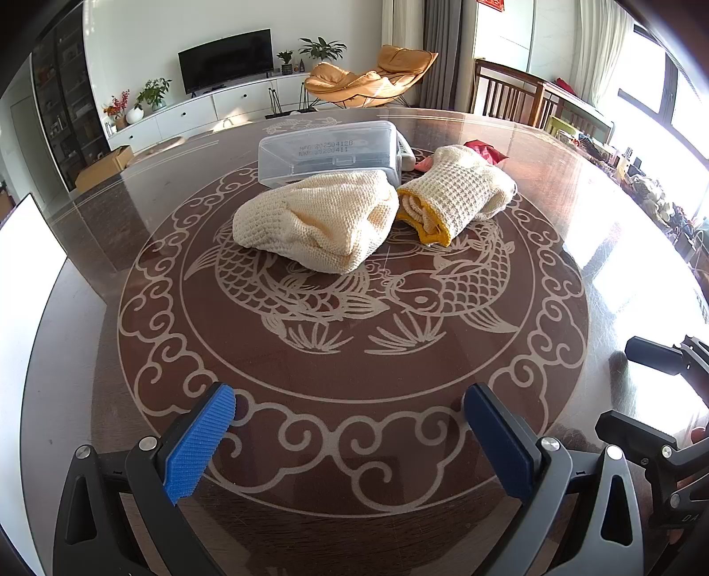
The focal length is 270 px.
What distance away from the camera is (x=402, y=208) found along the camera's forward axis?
0.175m

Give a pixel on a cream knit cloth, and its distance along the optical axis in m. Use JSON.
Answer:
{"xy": [317, 219], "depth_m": 0.121}

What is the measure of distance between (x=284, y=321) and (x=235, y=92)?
2.706m

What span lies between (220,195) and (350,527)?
0.260m

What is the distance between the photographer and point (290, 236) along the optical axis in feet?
0.414

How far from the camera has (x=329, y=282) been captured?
0.152 m

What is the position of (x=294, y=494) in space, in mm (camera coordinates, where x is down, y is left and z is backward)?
(74, 21, -89)

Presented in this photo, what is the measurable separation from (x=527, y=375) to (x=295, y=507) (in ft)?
0.414

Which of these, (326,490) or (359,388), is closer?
(326,490)

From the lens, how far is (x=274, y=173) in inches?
5.96

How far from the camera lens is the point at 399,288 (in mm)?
149

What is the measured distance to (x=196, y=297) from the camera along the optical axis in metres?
0.147

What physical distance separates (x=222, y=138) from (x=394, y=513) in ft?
1.540

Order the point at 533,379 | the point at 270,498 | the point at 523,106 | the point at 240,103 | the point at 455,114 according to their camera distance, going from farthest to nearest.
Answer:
the point at 240,103
the point at 523,106
the point at 455,114
the point at 533,379
the point at 270,498

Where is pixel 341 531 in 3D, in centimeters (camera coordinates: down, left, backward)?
(8.7, 0.2, -8.0)

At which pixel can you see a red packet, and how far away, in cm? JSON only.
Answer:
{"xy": [485, 150], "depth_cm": 22.6}

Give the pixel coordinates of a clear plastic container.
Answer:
(330,150)

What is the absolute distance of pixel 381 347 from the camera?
128 mm

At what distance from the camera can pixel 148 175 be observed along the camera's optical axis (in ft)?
0.920

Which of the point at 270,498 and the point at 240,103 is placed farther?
the point at 240,103
